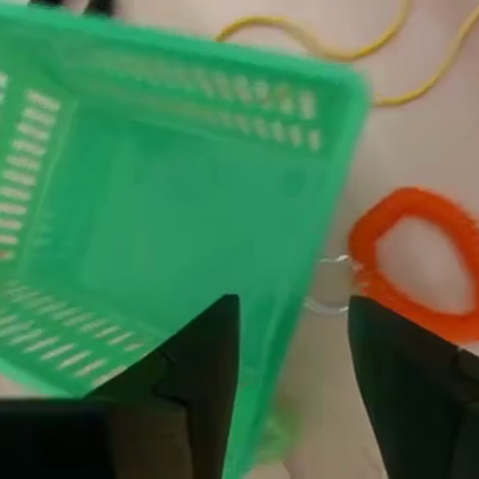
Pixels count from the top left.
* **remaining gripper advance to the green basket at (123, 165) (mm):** 92
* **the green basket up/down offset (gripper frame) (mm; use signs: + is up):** +23
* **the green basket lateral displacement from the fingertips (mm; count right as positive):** -69
